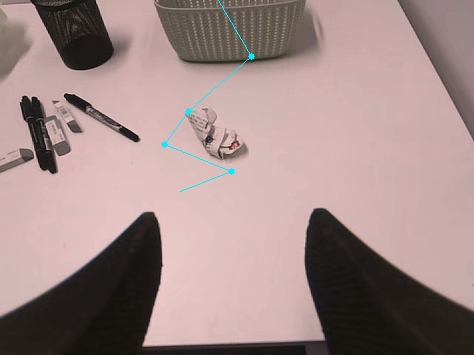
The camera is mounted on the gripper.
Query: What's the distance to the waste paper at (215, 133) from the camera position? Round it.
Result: 42 centimeters
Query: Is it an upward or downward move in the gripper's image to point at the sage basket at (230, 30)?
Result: Up
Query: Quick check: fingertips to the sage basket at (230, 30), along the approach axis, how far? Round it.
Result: 40 centimeters
